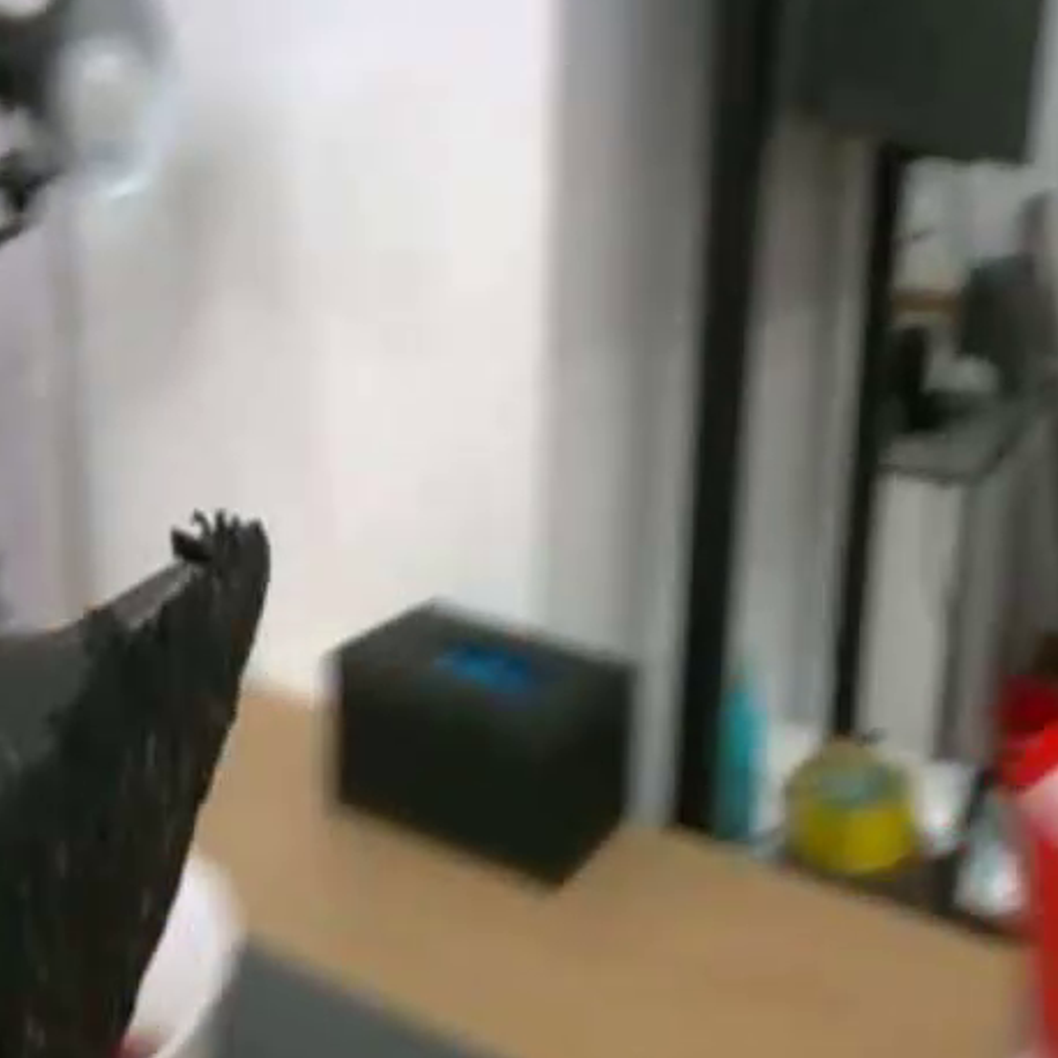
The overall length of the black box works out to 21.5 centimeters.
